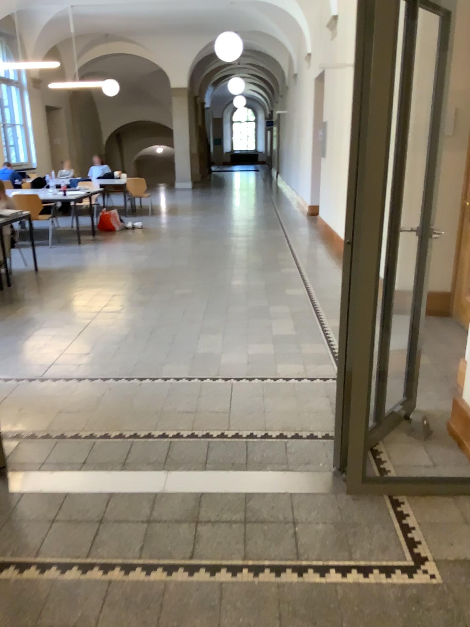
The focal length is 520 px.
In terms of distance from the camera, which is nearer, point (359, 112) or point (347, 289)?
point (359, 112)

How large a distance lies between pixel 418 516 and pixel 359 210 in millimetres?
1284

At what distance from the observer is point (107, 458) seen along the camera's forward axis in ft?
8.45

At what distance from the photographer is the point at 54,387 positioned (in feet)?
11.0

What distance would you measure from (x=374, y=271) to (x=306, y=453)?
40.8 inches

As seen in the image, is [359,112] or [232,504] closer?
[359,112]

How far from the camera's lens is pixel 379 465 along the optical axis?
2453mm

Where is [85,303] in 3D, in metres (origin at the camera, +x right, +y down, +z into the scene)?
(-1.43, -0.03, 4.99)

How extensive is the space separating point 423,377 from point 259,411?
0.93m

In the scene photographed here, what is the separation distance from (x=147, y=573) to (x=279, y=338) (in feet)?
8.04

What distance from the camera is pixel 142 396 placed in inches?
127

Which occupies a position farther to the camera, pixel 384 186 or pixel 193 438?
pixel 193 438

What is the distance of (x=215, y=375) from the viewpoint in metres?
3.53

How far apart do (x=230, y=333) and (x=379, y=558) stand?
2.49 metres

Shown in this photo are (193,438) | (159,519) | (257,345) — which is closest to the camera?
(159,519)

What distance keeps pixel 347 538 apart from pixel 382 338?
0.82 meters

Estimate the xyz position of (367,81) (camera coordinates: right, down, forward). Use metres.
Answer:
(0.49, -0.84, 1.92)

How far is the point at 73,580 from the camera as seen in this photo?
6.10 ft

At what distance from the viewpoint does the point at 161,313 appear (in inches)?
186

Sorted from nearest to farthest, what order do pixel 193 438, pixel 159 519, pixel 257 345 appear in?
1. pixel 159 519
2. pixel 193 438
3. pixel 257 345

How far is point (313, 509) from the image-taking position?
2.20m

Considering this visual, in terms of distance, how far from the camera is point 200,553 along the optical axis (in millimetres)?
1973

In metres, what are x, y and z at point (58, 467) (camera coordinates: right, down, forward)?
(-0.85, 0.78, 2.51)
